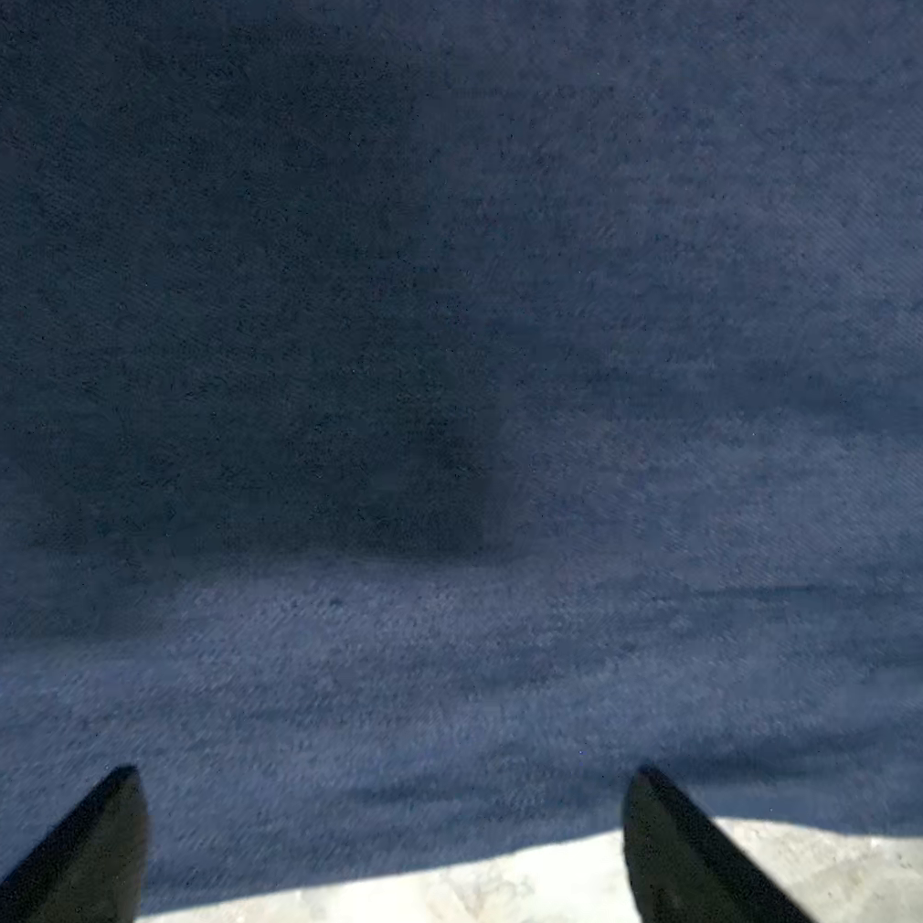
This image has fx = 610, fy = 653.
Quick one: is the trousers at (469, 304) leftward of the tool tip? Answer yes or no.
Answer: no
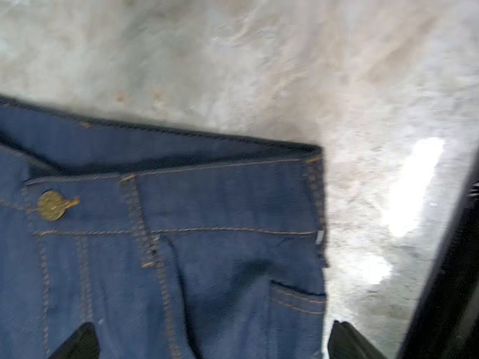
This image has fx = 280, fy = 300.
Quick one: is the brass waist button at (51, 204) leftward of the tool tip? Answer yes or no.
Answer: yes
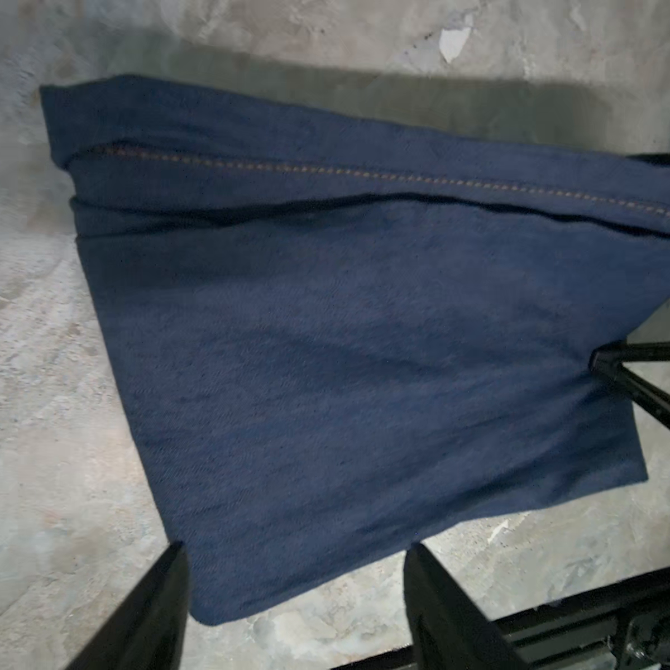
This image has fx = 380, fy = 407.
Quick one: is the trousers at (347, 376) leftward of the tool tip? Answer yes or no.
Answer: no
